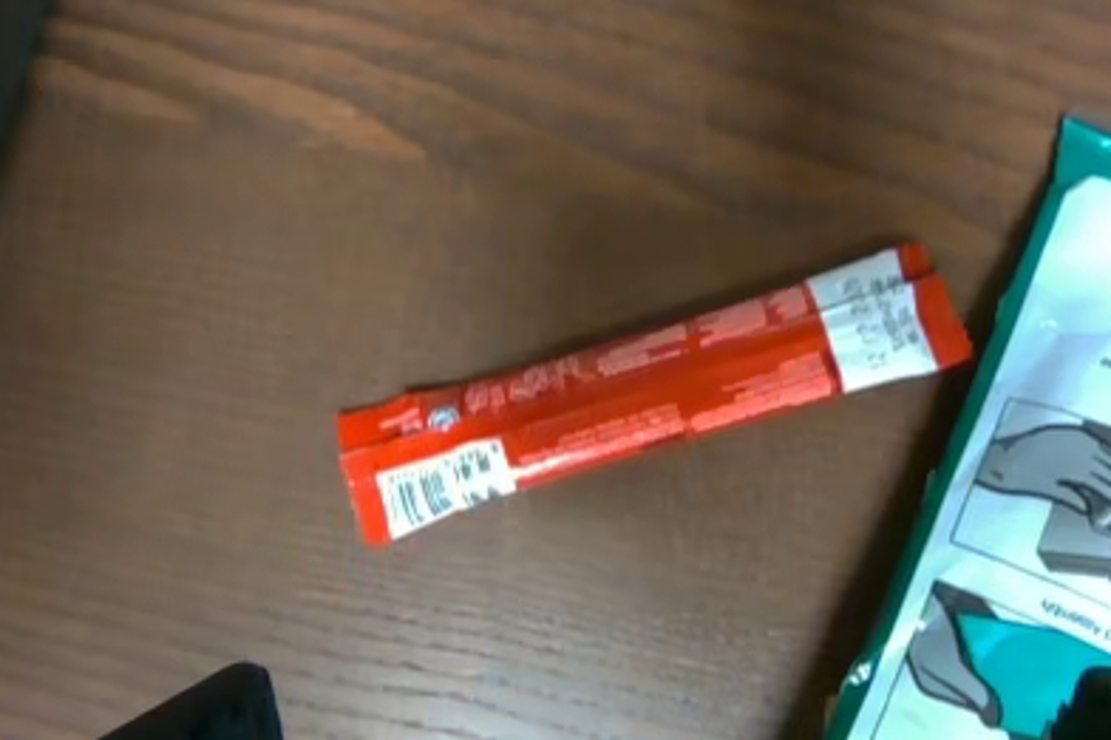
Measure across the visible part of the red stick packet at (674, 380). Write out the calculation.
True size ~ 15.7 cm
Opposite edges: (347, 482), (951, 295)
Size in the image = sqrt((951 - 347)**2 + (482 - 295)**2) = 632 px
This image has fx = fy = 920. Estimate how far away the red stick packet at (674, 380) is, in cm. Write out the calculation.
Depth = focal length * true size / size in the image = 920 * 15.7 / 632 = 22.9 cm
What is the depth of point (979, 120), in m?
0.245
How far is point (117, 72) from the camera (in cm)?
24.0
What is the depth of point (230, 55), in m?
0.241
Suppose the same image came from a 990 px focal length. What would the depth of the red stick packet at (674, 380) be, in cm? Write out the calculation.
Depth = focal length * true size / size in the image = 990 * 15.7 / 632 = 24.6 cm
